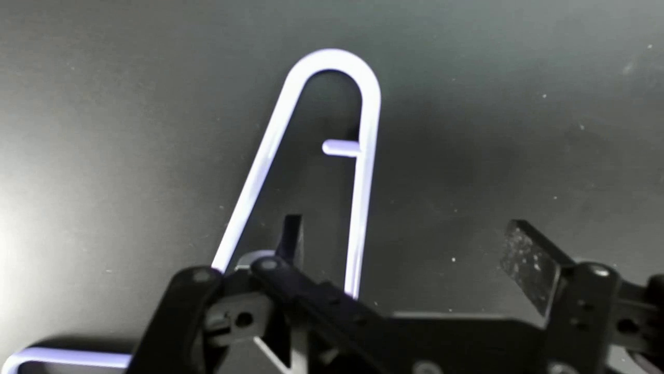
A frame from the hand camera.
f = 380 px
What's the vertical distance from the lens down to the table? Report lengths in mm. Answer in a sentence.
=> It's 160 millimetres up.
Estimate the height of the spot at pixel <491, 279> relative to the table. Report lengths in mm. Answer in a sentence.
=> Its height is 0 millimetres.
